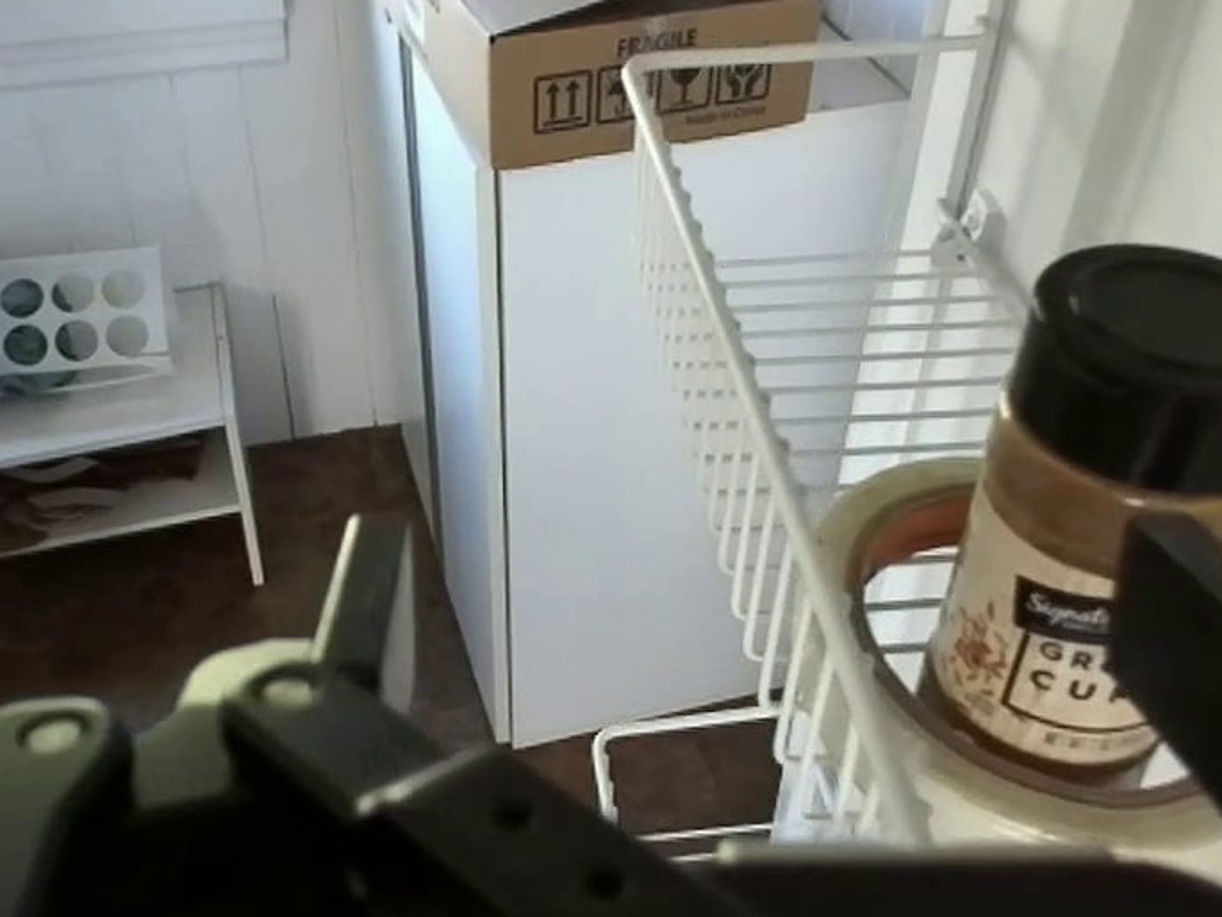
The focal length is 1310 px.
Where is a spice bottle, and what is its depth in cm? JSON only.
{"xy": [1174, 359], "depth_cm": 18.9}
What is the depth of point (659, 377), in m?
1.155
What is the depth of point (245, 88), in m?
1.537
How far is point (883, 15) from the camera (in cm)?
98.2
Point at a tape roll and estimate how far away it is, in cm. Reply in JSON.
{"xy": [896, 520], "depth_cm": 28.7}
